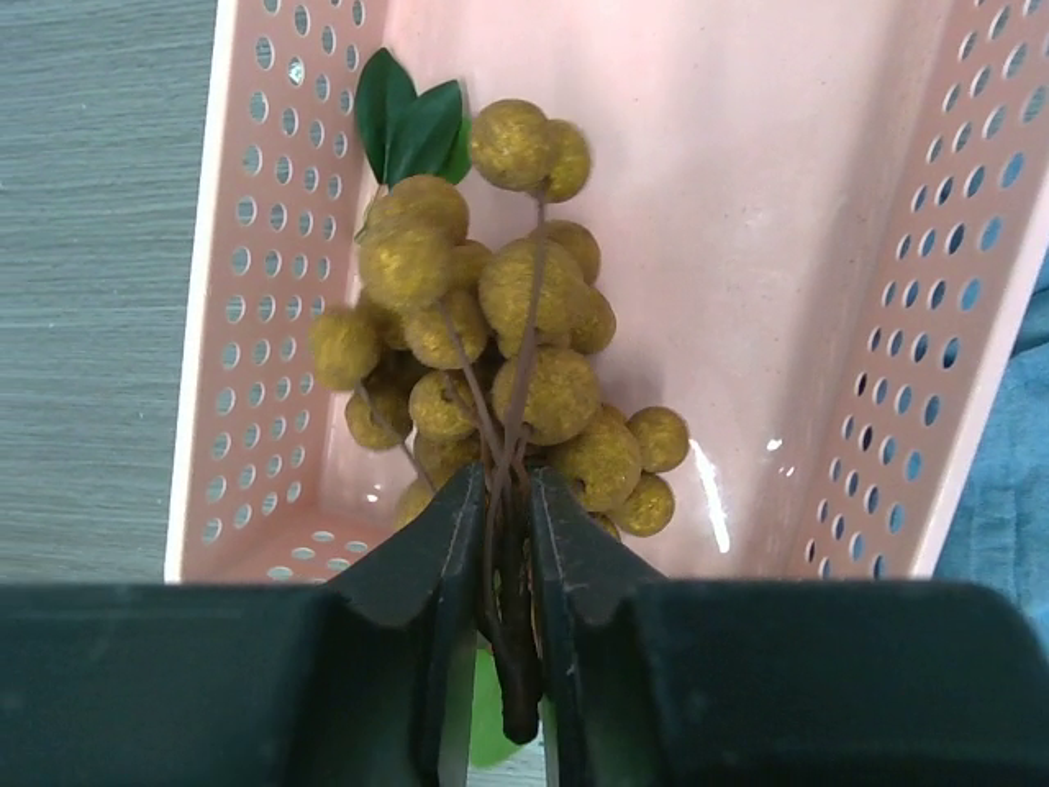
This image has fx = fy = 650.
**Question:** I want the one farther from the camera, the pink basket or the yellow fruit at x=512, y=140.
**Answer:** pink basket

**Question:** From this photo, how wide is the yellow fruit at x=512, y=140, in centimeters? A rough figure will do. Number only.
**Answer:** 2

